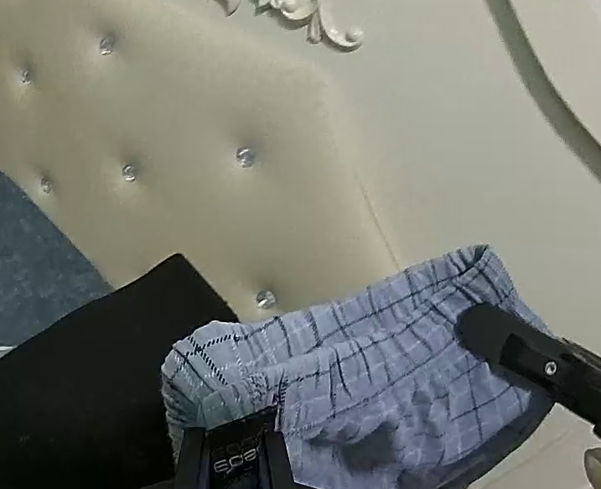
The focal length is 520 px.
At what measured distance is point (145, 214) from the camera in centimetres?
51.9

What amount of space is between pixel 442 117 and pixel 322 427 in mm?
318

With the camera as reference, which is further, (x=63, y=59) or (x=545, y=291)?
(x=63, y=59)

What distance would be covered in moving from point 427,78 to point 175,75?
227 mm

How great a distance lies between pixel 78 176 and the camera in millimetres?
541

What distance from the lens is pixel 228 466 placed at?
11.4 cm

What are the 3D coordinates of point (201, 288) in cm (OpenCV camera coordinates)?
(-5.9, 2.6, 30.9)

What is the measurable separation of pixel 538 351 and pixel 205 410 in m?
0.127

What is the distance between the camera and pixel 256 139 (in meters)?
0.454

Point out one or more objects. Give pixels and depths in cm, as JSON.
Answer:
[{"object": "cream tufted headboard", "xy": [194, 137], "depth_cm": 47.4}]

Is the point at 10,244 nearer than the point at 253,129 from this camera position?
No

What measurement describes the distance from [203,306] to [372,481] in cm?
16.4

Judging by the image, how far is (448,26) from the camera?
378 millimetres

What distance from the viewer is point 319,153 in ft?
1.439

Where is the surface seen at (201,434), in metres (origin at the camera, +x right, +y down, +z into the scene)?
(-0.022, 0.043, 0.112)

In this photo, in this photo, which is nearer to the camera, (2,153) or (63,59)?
(63,59)

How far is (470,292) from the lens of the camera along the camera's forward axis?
0.196 m

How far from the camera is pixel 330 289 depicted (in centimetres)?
46.4
